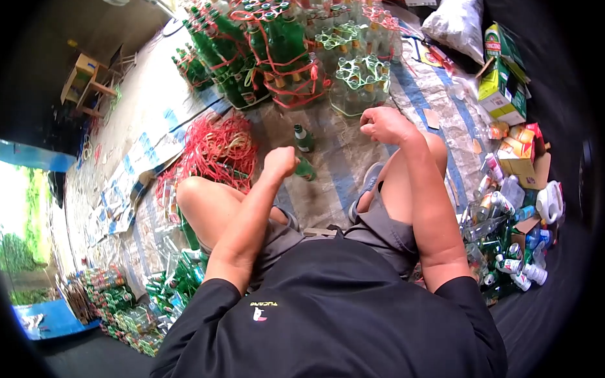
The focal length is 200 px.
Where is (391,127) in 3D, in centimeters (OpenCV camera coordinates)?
(17.0, -11.4, 33.7)

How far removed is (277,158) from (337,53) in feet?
1.97

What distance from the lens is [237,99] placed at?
86.2cm

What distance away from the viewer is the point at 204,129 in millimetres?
907

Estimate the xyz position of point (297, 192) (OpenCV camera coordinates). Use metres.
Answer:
(-0.022, 0.018, 0.900)

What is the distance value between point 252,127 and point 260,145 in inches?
3.90

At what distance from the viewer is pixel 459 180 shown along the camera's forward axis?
745mm

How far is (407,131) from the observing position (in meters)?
0.32

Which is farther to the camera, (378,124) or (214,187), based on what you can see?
(214,187)

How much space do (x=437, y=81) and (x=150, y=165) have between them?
1.81 m

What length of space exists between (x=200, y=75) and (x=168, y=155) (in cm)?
52.2

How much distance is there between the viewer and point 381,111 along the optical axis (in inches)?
14.26

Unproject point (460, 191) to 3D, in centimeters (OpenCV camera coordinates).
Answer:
(77.1, 2.1, 74.2)

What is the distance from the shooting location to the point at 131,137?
44.46 inches

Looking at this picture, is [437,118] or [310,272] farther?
[437,118]

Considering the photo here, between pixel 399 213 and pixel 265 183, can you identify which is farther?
pixel 265 183

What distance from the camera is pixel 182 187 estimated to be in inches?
16.52

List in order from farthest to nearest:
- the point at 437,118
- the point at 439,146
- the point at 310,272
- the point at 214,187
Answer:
the point at 437,118 → the point at 214,187 → the point at 439,146 → the point at 310,272

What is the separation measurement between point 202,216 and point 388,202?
425 mm

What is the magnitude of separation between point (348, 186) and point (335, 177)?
70 mm

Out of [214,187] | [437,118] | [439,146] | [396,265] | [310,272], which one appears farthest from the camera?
[437,118]

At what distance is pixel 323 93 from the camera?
839 millimetres

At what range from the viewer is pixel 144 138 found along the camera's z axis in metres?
1.07
